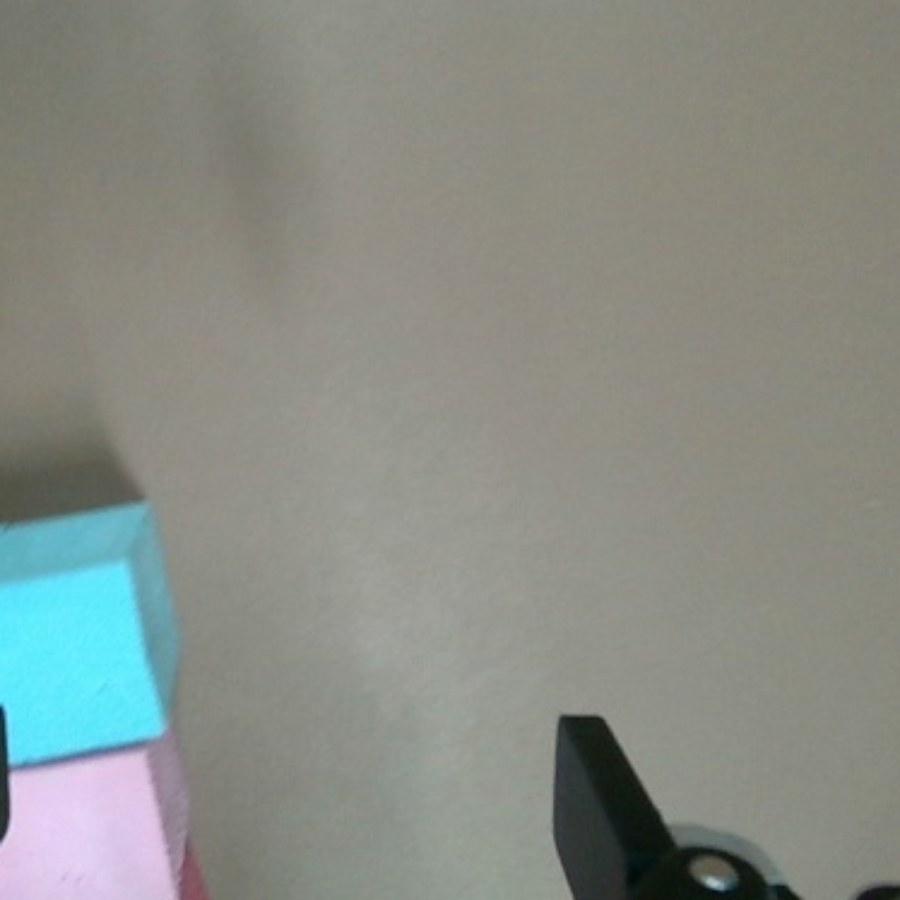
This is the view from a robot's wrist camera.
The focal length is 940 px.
Q: Along the direction of approach, how far does the light blue block near (54, 610) lie ahead of the tips?
A) 4 inches
B) 2 inches
C) 1 inch
D) 3 inches
A: A) 4 inches
Q: In the approach direction, what's the distance between the fingertips and the pink block near (90, 855)?
A) 5 inches
B) 9 inches
A: A) 5 inches
Q: From the wrist cam's point of view, where is the pink block near (90, 855) relative to the gripper's aim, horizontally and vertically?
A) left: 3 inches / down: 3 inches
B) right: 3 inches / up: 3 inches
C) left: 3 inches / up: 3 inches
D) right: 3 inches / down: 3 inches
A: A) left: 3 inches / down: 3 inches
Q: left or right of the gripper, the light blue block near (54, 610)?
A) left
B) right
A: A) left
